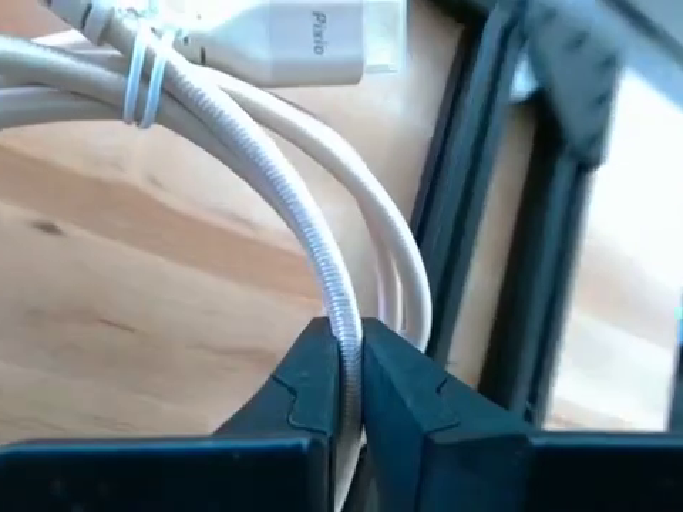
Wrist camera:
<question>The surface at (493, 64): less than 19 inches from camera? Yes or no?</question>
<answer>yes</answer>
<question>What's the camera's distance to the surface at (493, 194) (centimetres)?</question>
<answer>22.1</answer>
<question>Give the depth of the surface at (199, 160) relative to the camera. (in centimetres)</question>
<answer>16.3</answer>
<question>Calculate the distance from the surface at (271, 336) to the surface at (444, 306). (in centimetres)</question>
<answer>7.0</answer>
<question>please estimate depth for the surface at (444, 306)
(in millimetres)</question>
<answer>188</answer>
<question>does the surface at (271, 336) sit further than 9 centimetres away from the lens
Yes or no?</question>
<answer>yes</answer>
